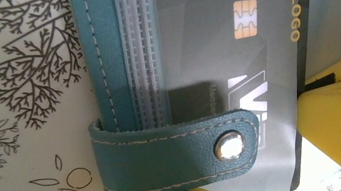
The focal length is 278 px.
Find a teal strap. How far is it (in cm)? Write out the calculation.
Pixel: (162, 157)
Edge pixels: (96, 162), (256, 150)
Size in the image = √((256 − 96)² + (162 − 150)²) = 160 px
Real size ≈ 4.7 cm
Depth = focal length × real size ÷ size in the image = 278 × 4.7 ÷ 160 = 8.2 cm
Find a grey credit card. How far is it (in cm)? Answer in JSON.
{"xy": [232, 71], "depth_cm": 8.7}
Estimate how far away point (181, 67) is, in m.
0.079
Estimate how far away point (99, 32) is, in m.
0.069
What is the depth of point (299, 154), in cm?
11.3
